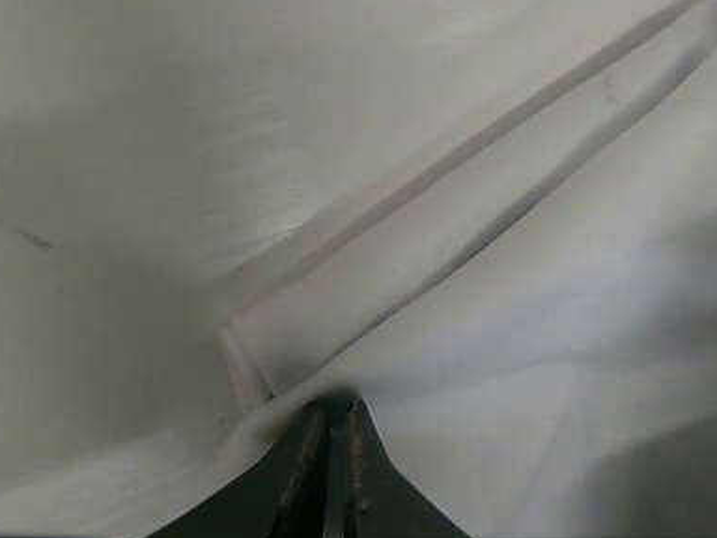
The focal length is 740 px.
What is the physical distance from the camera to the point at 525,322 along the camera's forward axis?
165 mm

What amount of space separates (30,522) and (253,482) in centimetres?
6.3

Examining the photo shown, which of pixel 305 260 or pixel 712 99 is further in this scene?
pixel 712 99

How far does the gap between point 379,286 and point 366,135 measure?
30 mm

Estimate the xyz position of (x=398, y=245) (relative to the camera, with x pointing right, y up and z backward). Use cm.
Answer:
(0.8, 0.4, -14.8)

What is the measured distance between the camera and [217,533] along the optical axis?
0.079 metres

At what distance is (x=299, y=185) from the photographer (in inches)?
5.37

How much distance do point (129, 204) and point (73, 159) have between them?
0.45 inches

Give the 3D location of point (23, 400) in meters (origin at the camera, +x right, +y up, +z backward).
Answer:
(-0.058, -0.023, -0.126)

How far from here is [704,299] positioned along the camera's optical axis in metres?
0.192

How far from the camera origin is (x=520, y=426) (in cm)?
18.2

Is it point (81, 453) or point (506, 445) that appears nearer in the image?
point (81, 453)

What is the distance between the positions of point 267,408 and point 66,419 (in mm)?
38

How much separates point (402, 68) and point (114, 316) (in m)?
0.068

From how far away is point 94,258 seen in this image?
0.123 m

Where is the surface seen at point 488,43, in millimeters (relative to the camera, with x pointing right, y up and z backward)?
(25, 43, -144)

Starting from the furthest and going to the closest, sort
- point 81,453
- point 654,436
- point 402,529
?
point 654,436 > point 81,453 > point 402,529

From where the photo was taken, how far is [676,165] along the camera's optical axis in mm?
172

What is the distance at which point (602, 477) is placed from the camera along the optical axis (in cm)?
20.0

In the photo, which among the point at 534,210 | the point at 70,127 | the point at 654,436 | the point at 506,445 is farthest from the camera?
the point at 654,436

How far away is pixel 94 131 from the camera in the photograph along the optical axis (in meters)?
0.116

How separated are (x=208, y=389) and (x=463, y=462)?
0.069m
